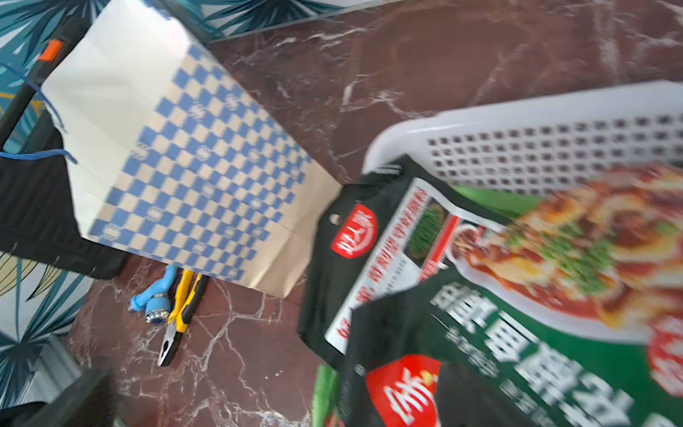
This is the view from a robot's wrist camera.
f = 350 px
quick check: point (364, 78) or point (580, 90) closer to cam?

point (580, 90)

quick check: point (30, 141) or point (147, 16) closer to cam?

point (147, 16)

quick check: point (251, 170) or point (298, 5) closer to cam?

point (251, 170)

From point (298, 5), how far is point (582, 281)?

~62.4cm

